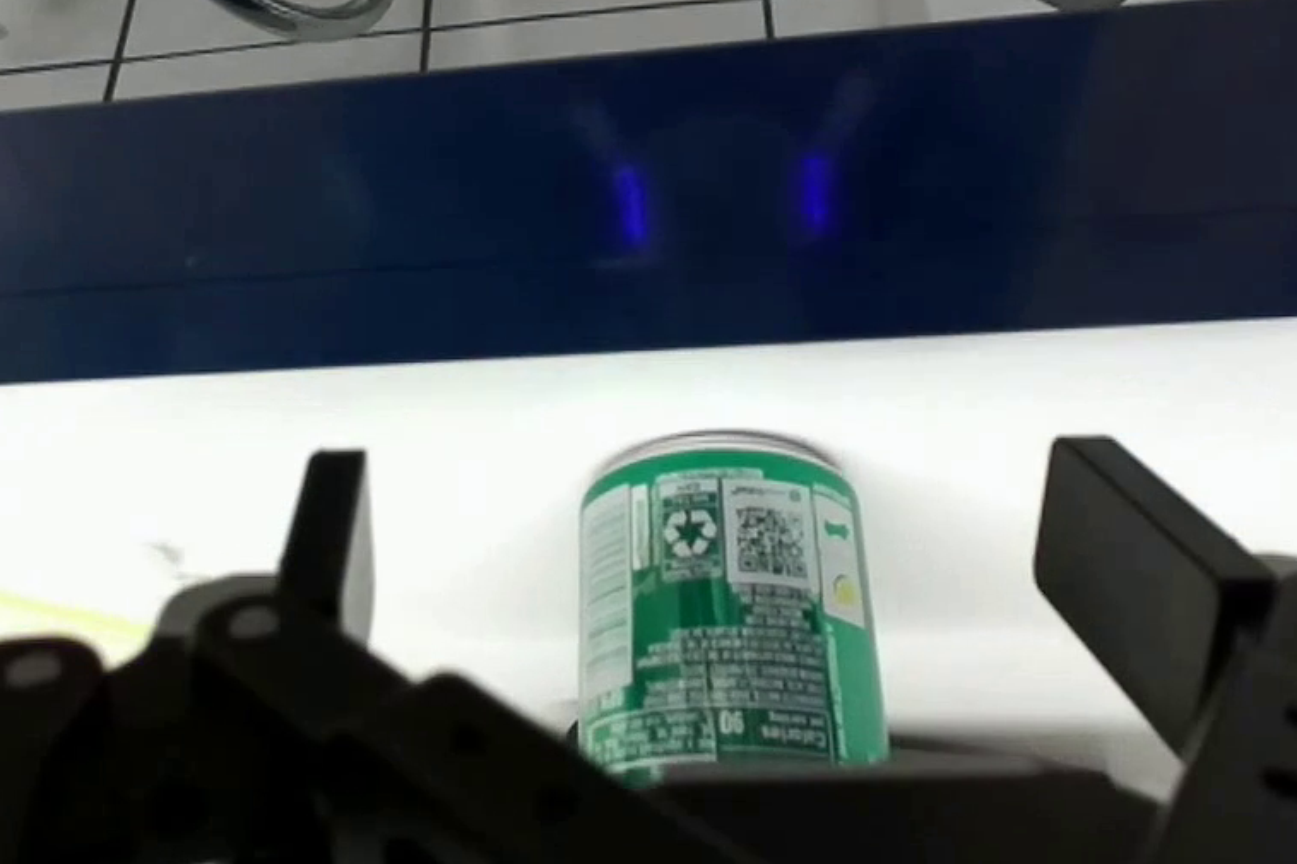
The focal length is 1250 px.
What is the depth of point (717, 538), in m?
0.241
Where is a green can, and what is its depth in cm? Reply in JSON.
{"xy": [728, 640], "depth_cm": 23.2}
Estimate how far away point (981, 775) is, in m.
0.096
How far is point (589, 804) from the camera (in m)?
0.084
